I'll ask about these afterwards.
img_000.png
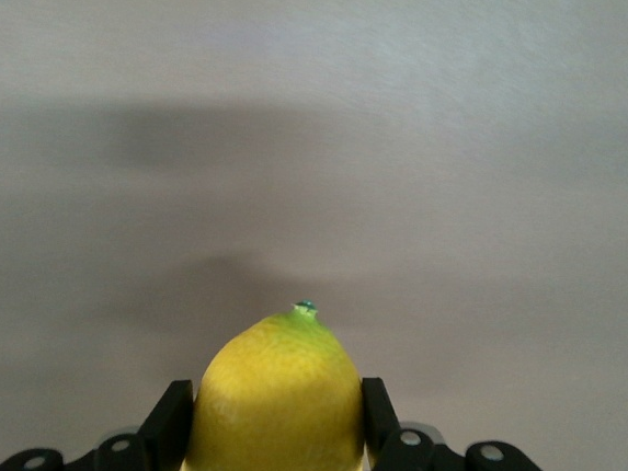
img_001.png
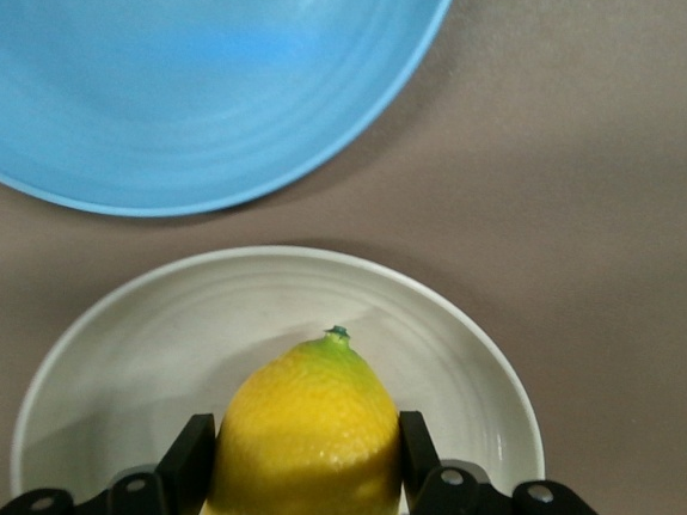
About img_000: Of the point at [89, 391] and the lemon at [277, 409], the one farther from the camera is the point at [89, 391].
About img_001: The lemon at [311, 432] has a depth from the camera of 12.6 centimetres.
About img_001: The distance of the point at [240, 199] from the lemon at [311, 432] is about 7.2 centimetres.
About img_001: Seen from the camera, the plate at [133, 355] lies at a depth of 17.0 centimetres.
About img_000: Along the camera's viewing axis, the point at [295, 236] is 21.9 centimetres out.
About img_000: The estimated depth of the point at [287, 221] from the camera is 21.7 centimetres.
